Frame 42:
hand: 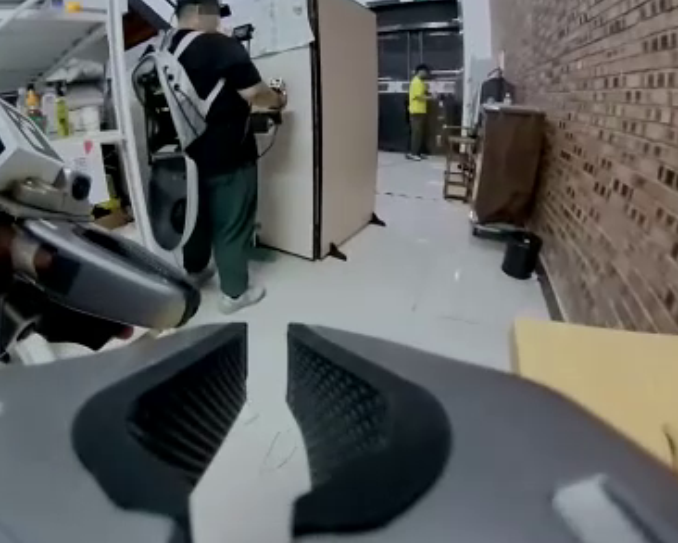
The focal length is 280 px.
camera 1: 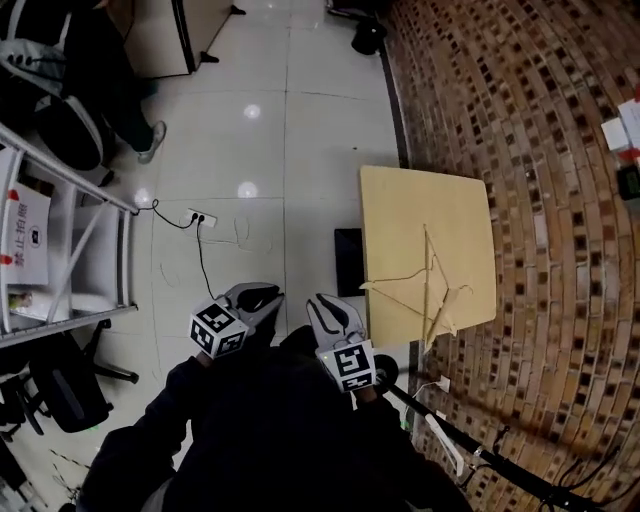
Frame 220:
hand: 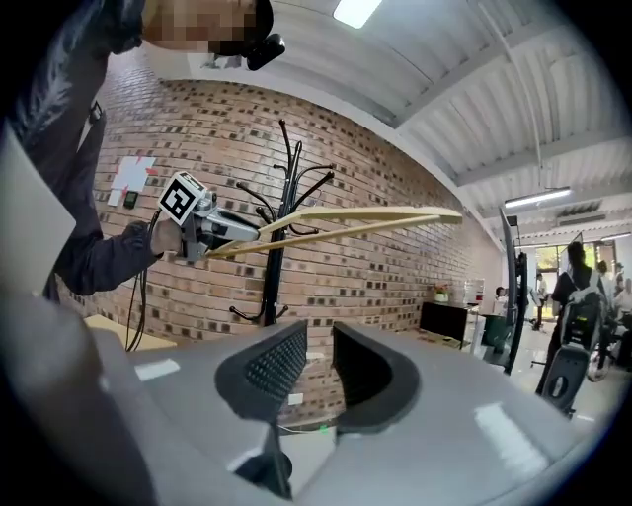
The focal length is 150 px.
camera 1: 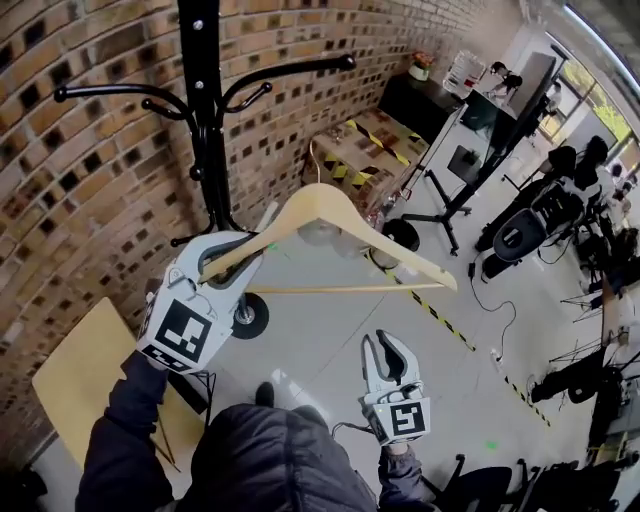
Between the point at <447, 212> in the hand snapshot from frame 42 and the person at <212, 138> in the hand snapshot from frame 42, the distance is 2.46 m.
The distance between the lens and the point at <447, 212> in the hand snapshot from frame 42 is 2.84 m.
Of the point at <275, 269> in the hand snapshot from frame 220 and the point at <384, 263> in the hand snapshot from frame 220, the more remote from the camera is the point at <384, 263> in the hand snapshot from frame 220.
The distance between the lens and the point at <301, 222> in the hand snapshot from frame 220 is 0.78 m.
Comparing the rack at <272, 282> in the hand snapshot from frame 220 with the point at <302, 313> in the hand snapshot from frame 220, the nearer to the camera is the rack at <272, 282> in the hand snapshot from frame 220.
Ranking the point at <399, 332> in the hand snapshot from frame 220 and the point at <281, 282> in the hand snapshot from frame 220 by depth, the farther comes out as the point at <399, 332> in the hand snapshot from frame 220.
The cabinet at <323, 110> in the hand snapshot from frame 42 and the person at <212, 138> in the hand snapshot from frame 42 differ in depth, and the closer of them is the person.
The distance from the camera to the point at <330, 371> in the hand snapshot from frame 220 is 0.78 m.
